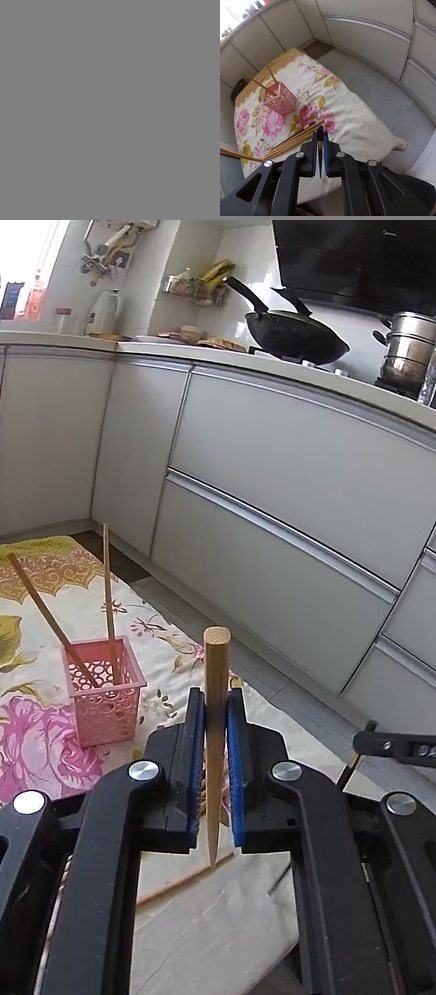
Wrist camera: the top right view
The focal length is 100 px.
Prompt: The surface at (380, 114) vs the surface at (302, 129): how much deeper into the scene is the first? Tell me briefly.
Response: Close to 262 mm.

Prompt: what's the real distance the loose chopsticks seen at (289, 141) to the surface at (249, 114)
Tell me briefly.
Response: Close to 333 mm.

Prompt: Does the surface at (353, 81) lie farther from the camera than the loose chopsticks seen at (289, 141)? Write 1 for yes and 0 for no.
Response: 1

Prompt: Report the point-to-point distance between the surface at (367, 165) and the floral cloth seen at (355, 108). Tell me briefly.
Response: approx 236 mm

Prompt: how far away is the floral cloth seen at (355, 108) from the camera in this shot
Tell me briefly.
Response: Roughly 291 mm from the viewpoint.

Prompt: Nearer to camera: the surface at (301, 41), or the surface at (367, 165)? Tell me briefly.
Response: The surface at (367, 165), it seems.

